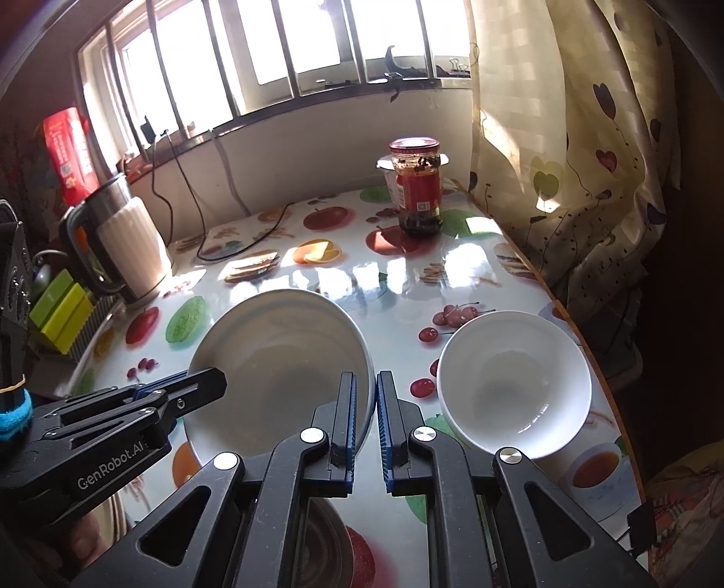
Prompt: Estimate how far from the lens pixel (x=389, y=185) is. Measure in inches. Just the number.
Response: 16.7

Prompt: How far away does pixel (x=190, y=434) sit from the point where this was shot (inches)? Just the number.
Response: 4.7

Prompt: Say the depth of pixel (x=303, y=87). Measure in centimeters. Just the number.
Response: 43.9

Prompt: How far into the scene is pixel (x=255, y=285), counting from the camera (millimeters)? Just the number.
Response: 374

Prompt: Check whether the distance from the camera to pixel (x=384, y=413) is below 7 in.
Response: Yes.

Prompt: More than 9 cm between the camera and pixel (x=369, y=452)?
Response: Yes.

